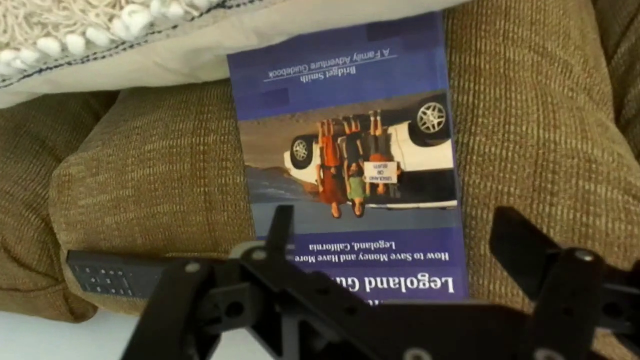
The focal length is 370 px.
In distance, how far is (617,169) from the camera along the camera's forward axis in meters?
0.25

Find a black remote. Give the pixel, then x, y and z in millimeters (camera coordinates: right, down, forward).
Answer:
[110, 277], at (-197, 89, 342)

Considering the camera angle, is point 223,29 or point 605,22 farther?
point 605,22

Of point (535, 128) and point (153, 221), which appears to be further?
point (153, 221)

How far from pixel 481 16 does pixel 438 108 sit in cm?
10.5

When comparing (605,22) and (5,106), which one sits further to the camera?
(605,22)

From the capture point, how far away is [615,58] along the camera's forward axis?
40.0 cm

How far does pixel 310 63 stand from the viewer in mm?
265

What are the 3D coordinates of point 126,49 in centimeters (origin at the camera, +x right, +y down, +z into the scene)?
(-12.6, -8.5, 23.5)

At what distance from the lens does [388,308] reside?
0.09 m

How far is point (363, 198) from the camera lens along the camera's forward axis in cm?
26.9

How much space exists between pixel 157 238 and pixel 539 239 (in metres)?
0.31

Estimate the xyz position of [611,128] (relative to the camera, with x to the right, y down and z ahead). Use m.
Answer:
(0.225, -0.041, 0.286)

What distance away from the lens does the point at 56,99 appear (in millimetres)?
442

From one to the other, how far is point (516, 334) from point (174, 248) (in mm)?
314

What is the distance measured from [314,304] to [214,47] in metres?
0.20

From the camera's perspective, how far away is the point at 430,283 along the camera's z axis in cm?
26.1

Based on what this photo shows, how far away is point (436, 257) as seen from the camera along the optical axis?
258 millimetres
